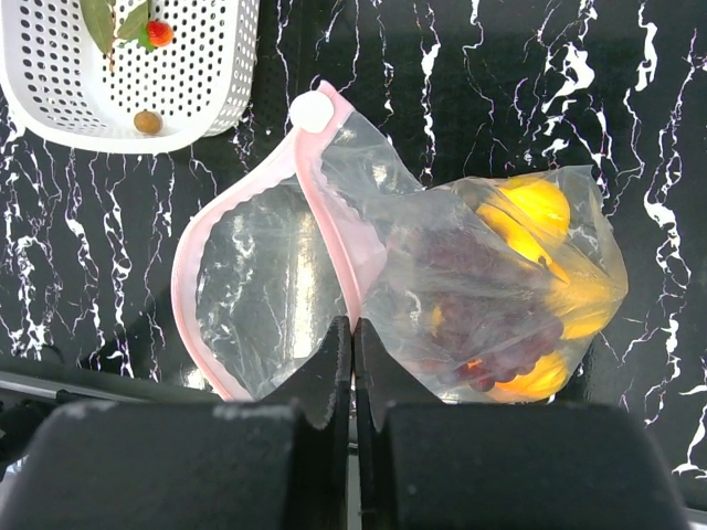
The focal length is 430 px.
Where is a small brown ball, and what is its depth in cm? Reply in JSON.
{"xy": [147, 122], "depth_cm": 43.9}
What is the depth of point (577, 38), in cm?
36.0
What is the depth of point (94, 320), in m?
0.52
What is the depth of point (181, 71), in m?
0.44
